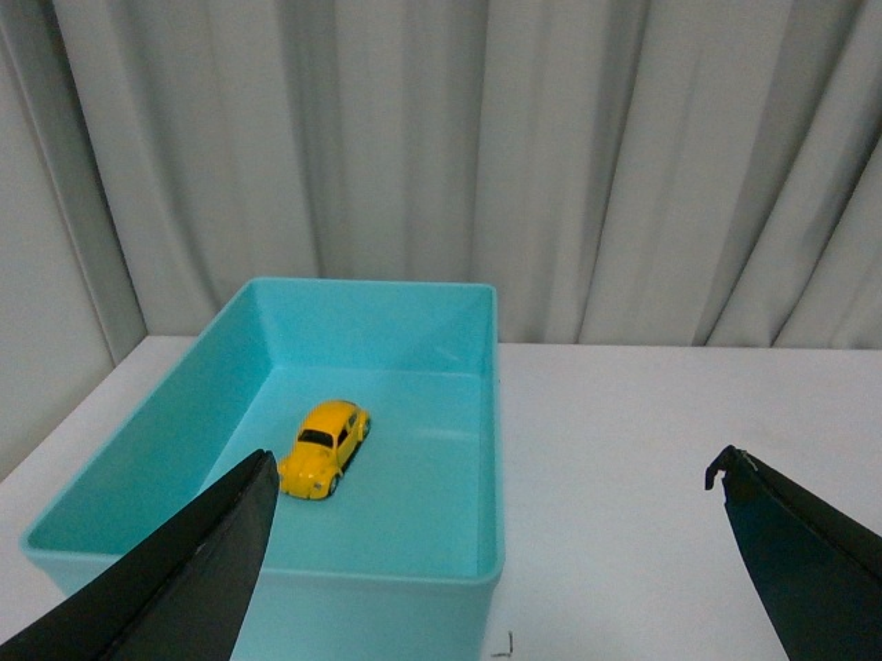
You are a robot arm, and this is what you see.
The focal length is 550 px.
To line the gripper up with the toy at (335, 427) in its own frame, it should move 9 centimeters left and 19 centimeters down.
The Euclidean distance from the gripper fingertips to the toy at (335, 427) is 32 centimeters.
